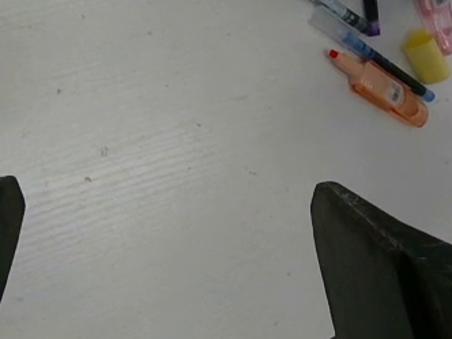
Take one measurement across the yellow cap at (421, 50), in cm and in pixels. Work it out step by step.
Physical size ~ 4.7 cm
Endpoints: (412, 31), (438, 82)
Size in the image = sqrt((438 - 412)**2 + (82 - 31)**2) = 57 px
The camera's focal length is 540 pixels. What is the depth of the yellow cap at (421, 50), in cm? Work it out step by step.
Depth = focal length * physical size / size in the image = 540 * 4.7 / 57 = 44.5 cm
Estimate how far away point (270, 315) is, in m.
0.397
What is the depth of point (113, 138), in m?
0.328
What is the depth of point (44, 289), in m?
0.317
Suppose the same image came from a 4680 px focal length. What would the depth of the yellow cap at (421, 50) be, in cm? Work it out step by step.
Depth = focal length * physical size / size in the image = 4680 * 4.7 / 57 = 385.9 cm
